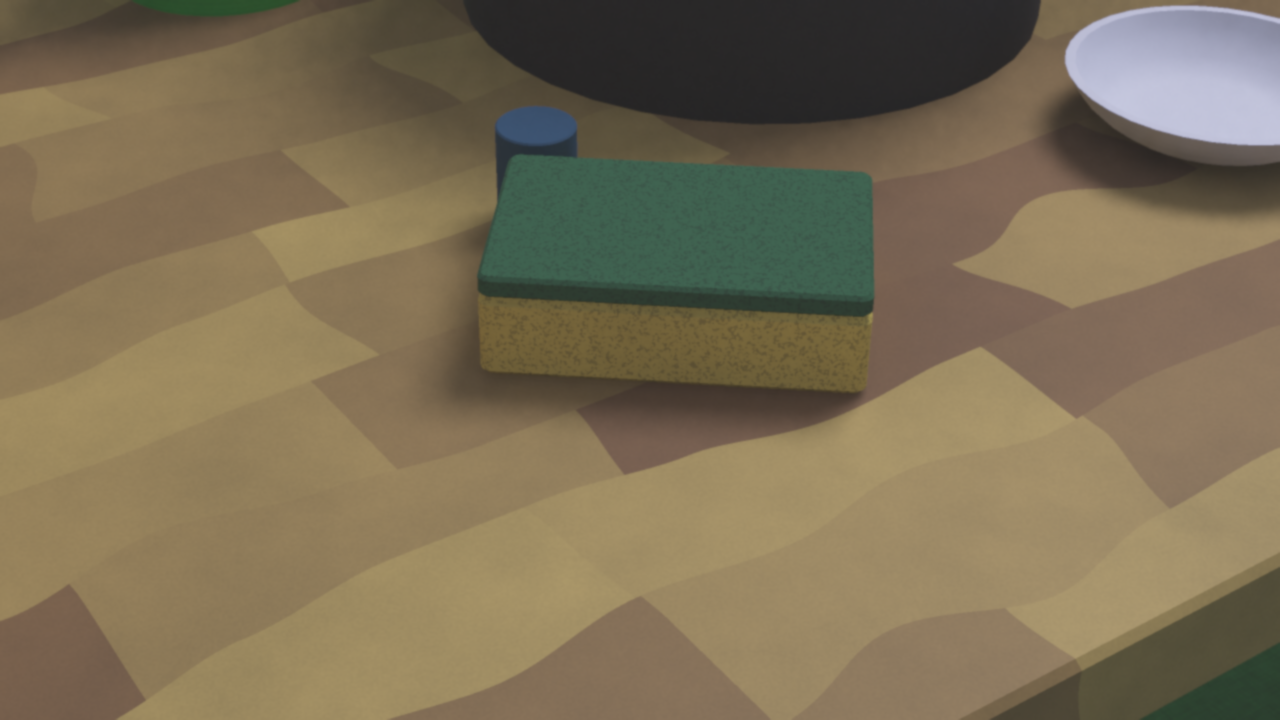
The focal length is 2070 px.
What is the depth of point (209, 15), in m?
0.679
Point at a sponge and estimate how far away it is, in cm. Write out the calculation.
Pixel: (679, 274)
Endpoints: (480, 263), (873, 283)
Apparent size = sqrt((873 - 480)^2 + (283 - 263)^2) = 394 px
Real size: about 9.5 cm
Depth = focal length * real size / apparent size = 2070 * 9.5 / 394 = 49.9 cm
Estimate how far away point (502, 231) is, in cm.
51.3
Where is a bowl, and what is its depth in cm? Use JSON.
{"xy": [1185, 81], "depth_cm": 63.9}
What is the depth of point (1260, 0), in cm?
69.8
